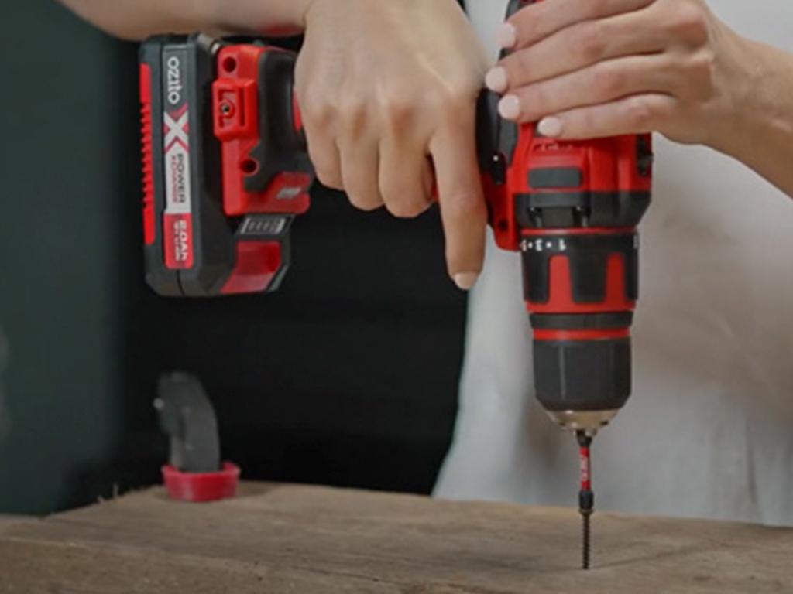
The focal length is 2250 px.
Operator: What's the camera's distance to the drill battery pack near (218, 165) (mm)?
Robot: 995 mm
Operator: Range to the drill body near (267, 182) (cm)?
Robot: 99.1 cm
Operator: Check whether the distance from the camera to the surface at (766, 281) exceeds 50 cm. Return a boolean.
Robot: true
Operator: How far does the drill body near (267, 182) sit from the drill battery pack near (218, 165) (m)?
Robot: 0.024 m
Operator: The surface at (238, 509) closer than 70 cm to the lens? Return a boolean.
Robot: false
